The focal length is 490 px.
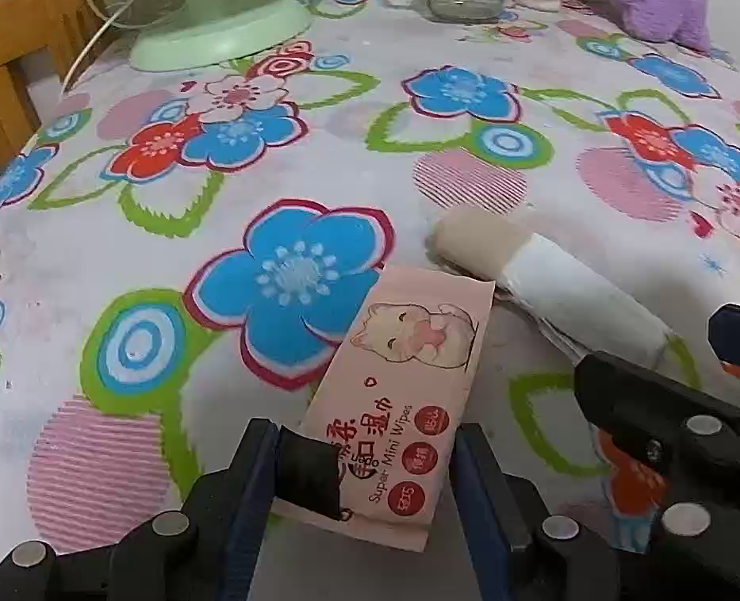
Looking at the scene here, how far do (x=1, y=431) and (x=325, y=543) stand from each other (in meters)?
0.130

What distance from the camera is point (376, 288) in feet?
0.513

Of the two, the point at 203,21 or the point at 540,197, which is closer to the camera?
the point at 540,197

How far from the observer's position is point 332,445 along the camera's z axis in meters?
0.117

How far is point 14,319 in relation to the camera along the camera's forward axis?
0.177 metres

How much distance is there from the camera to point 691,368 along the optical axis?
0.151 m

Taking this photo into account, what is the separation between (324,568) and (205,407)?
6.5 centimetres

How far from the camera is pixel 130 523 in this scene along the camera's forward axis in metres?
0.124

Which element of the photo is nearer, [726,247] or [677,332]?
[677,332]

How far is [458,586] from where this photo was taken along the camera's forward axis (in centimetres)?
11.2

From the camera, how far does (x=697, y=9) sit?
1.191ft

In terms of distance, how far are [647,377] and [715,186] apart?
0.668 feet

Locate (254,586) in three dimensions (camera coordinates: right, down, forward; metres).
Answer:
(-0.031, 0.077, 0.113)

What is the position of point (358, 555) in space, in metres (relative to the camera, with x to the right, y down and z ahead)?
(-0.003, 0.069, 0.119)

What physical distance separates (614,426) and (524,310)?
0.246 feet

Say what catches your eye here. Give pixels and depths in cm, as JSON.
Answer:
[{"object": "flowered tablecloth", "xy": [276, 165], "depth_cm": 23.8}]

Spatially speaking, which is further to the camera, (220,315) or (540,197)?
(540,197)

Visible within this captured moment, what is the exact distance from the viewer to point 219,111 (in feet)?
0.931
